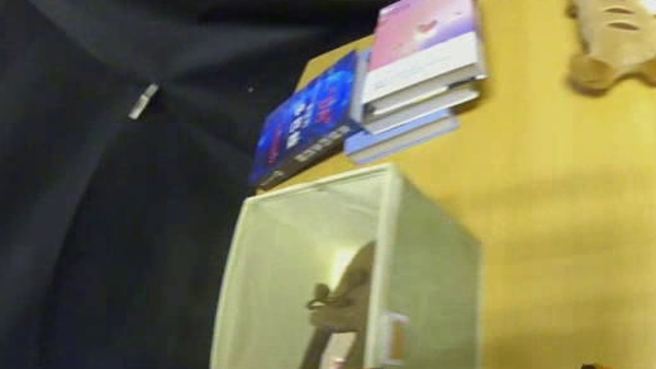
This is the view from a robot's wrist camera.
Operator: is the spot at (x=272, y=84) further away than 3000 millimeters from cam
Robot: no
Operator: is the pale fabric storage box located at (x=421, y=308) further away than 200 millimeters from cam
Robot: yes
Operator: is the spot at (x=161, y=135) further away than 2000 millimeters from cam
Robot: no
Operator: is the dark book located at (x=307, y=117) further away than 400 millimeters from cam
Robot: yes
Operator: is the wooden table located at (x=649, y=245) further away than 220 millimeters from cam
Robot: yes
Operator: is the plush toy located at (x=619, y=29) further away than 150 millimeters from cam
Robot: yes
